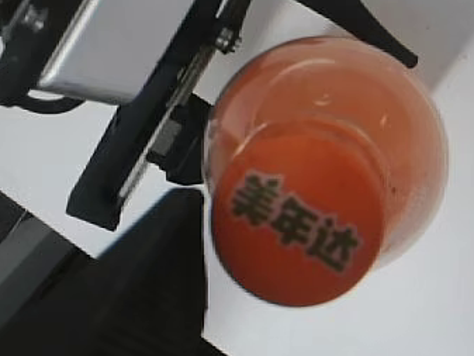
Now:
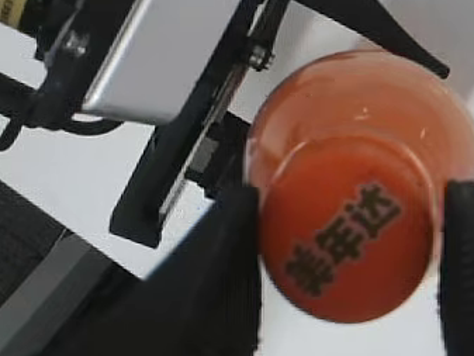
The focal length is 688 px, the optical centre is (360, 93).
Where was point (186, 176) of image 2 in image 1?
[147, 159]
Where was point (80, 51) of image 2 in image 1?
[38, 26]
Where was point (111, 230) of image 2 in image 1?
[69, 211]
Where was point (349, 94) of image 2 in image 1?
[313, 78]
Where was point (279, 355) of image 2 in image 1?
[238, 341]
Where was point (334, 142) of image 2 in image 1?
[294, 124]
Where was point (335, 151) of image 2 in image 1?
[295, 132]
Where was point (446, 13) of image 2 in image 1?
[416, 4]
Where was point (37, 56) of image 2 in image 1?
out of view
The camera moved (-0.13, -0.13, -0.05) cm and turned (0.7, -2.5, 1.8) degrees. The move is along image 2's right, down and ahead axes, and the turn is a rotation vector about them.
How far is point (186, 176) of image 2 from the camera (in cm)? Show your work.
In image 1: (147, 159)
Lens distortion: small
Without the rotation = (147, 159) rotated by (-0.7, 2.5, -1.8) degrees = (181, 173)
Parallax in x = 181 - 186 = -5 px, too small to triangulate
Depth ≈ 26.2 cm
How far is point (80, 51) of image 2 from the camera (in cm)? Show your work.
In image 1: (38, 26)
Lens distortion: small
Without the rotation = (38, 26) rotated by (-0.7, 2.5, -1.8) degrees = (72, 45)
Parallax in x = 72 - 80 = -8 px, too small to triangulate
Depth ≈ 16.6 cm
